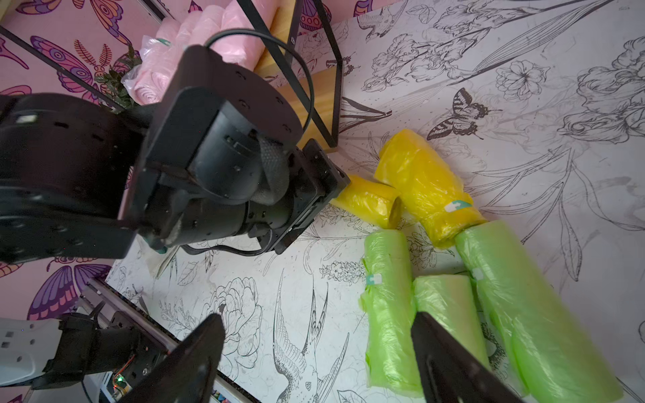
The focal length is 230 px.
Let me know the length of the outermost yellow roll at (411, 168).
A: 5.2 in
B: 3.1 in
A
